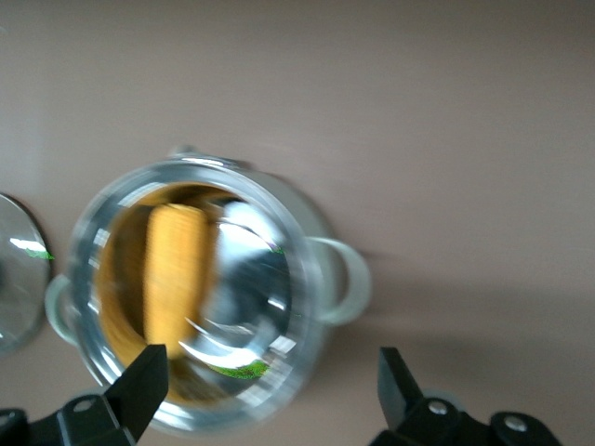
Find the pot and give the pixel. (x=307, y=269)
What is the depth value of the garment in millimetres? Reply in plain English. I'd need a view that shows the garment, and this one doesn't.
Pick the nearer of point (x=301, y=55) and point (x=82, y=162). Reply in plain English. point (x=301, y=55)
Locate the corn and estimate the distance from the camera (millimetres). (x=173, y=269), 356 mm
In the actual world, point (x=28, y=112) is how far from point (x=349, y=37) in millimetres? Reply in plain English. It's about 451 mm.
